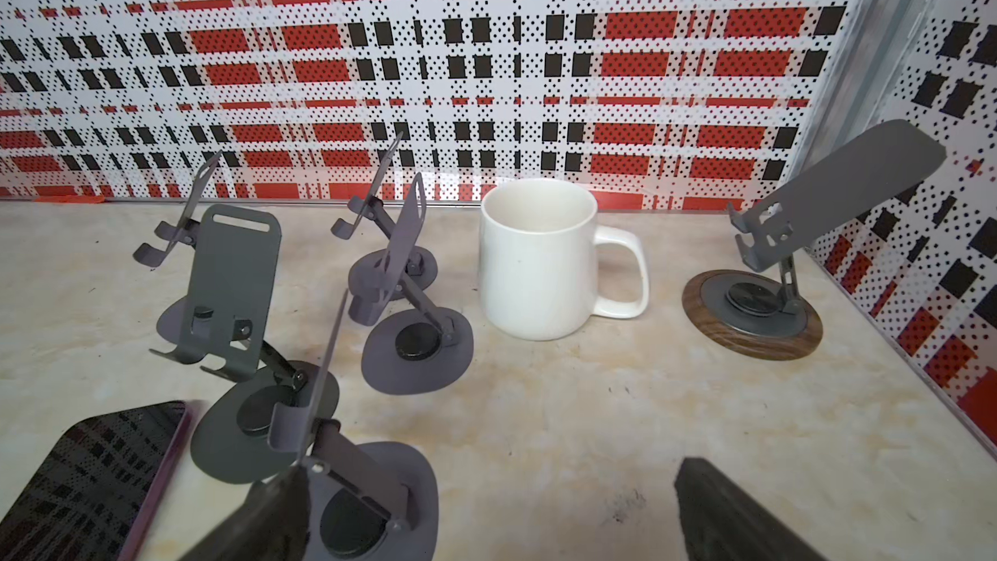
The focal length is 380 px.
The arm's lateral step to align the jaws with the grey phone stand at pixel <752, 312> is 19.5 centimetres to the right.
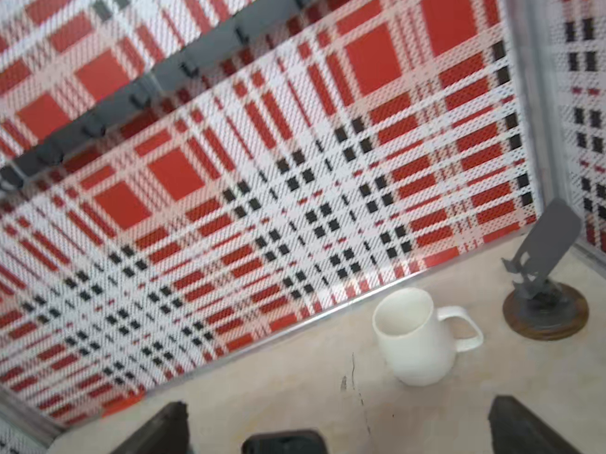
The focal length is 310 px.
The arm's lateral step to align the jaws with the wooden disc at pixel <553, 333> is 25.6 centimetres to the right.
